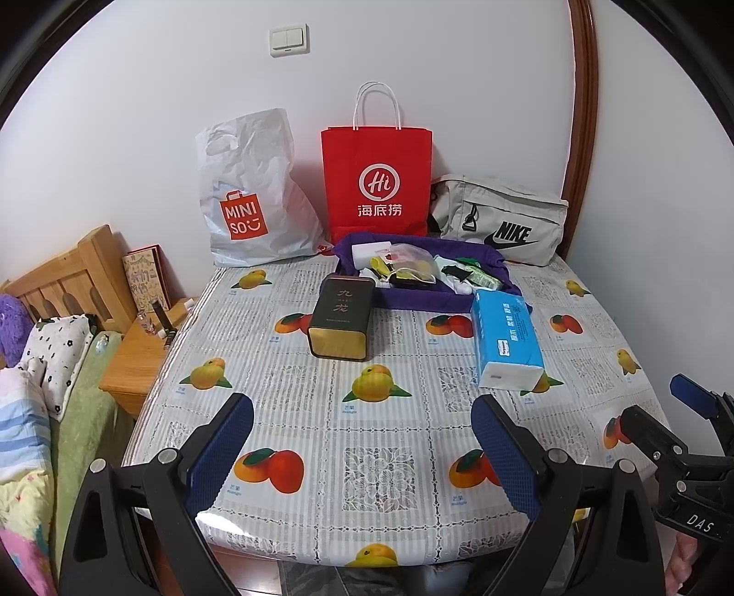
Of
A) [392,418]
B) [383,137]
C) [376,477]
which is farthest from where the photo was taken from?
[383,137]

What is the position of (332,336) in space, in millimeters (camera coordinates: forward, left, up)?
(371, 39, -23)

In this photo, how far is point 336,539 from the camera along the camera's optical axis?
8.67 inches

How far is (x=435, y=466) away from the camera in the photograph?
11.06 inches

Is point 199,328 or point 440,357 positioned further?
point 199,328

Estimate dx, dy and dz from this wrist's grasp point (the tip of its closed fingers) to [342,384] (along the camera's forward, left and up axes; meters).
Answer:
(0.241, 0.026, -0.054)

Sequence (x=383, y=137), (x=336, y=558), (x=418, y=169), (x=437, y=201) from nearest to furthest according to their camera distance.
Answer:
1. (x=336, y=558)
2. (x=383, y=137)
3. (x=418, y=169)
4. (x=437, y=201)

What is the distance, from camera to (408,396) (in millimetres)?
354

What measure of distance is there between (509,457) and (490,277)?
17.69 inches

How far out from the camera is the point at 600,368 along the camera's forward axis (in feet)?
1.19

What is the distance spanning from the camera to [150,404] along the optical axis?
324 mm

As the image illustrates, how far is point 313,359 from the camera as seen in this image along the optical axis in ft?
1.32

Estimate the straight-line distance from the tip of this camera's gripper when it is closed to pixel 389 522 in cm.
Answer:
20.5

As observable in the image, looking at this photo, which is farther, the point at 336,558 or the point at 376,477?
the point at 376,477

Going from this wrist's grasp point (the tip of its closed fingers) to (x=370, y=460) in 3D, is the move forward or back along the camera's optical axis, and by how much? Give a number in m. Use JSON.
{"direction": "forward", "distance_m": 0.159}

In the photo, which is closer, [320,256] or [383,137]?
[383,137]

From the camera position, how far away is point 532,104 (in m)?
0.49

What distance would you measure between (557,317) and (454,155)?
18.37 inches

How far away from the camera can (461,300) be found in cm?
45.6

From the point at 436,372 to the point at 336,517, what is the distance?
23.5 cm

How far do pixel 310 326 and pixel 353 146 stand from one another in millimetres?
381

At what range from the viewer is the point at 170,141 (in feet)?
1.66

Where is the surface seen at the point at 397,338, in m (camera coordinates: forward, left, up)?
(0.433, -0.053, -0.030)

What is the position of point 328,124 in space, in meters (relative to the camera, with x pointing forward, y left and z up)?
(0.548, 0.081, 0.459)

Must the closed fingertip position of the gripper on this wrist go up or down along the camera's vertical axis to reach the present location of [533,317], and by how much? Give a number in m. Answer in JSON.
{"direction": "up", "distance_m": 0.036}

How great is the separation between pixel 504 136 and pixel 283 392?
2.584ft

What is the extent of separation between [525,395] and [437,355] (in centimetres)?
14.7
